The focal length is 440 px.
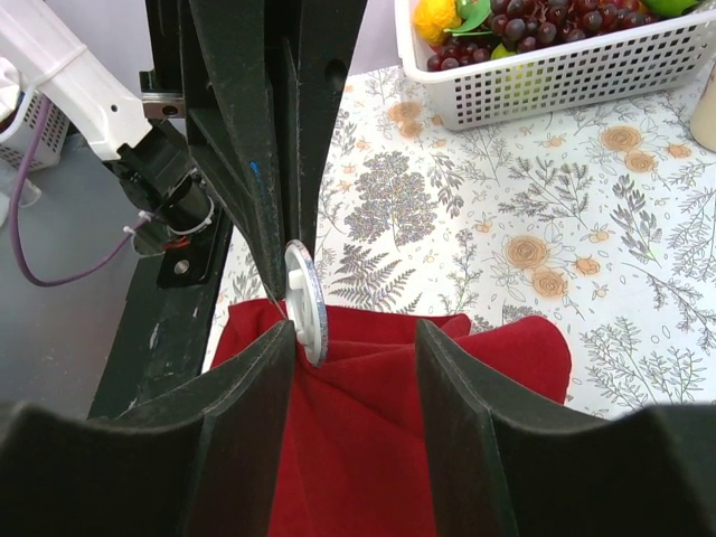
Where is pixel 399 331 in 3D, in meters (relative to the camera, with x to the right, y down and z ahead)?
(0.039, 0.054, 0.412)

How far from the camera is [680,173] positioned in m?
0.430

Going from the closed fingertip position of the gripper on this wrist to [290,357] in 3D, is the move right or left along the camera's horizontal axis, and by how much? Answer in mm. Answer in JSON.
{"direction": "left", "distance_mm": 20}

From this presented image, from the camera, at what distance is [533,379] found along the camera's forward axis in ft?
0.690

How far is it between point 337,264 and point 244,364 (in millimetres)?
381

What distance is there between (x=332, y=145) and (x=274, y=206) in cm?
47.0

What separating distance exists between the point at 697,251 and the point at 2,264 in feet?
2.866

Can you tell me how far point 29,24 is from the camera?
1.215 ft

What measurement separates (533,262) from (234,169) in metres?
0.336

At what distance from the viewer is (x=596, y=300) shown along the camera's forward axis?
0.383m

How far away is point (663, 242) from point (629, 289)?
6.1cm

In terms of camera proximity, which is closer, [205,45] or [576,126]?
[205,45]

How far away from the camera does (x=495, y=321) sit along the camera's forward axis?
397 millimetres

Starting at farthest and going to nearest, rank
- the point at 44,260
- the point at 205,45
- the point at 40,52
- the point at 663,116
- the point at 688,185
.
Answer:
1. the point at 44,260
2. the point at 663,116
3. the point at 688,185
4. the point at 40,52
5. the point at 205,45

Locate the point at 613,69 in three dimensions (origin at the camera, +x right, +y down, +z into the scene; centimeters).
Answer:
(26.6, -21.2, 45.3)

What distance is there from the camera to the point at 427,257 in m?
0.454

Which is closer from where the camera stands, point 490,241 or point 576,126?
point 490,241

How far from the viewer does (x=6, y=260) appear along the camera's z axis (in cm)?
65.5

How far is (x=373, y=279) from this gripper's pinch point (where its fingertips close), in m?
0.309

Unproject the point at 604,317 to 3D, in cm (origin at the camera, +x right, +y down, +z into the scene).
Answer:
(21.0, 3.7, 37.3)

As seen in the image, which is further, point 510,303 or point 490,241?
point 490,241

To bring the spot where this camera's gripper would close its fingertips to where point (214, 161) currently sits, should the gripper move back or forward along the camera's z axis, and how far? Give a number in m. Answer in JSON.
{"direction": "forward", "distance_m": 0.033}

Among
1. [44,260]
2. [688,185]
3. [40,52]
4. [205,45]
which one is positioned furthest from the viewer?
[44,260]

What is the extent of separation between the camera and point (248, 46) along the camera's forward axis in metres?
0.129

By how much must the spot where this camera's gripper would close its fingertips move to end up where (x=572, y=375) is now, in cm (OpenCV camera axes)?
(17.4, 6.3, 20.4)

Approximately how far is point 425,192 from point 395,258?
3.75 inches

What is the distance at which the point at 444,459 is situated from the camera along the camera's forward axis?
0.099m
